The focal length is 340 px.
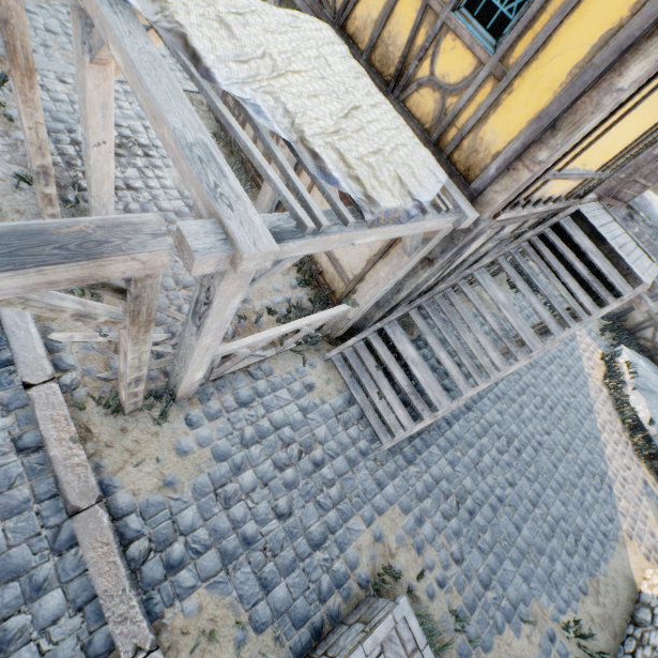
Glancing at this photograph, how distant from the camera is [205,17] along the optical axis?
3.03m

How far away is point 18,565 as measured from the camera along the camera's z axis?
3.03 m

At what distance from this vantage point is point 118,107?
248 inches

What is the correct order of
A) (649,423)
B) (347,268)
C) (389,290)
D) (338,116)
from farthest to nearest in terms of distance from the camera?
(649,423)
(347,268)
(389,290)
(338,116)

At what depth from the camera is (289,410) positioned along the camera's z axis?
4.97 metres

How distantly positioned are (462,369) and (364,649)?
5.19 metres

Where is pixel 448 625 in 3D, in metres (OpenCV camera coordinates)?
(1.59, 3.92, 4.55)

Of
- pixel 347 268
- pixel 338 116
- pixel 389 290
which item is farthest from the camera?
pixel 347 268

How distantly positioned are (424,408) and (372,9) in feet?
17.9

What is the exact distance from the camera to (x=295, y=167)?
6.02 m

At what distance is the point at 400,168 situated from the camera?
132 inches

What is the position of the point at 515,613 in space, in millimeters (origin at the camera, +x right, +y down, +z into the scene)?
(2747, 4202, 5083)

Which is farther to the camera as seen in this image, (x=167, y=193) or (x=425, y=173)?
(x=167, y=193)

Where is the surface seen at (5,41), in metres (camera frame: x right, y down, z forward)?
(-2.66, -2.37, 2.79)

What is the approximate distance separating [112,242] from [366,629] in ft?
14.0

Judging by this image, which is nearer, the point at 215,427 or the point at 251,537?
the point at 251,537

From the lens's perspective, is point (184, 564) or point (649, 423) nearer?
point (184, 564)

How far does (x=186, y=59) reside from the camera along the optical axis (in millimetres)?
2687

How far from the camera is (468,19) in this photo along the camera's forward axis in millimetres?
3542

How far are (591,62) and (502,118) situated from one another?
768 mm

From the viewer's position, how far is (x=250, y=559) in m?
3.87

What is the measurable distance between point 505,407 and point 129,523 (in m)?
6.96

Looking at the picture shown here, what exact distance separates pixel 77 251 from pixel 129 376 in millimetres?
1798
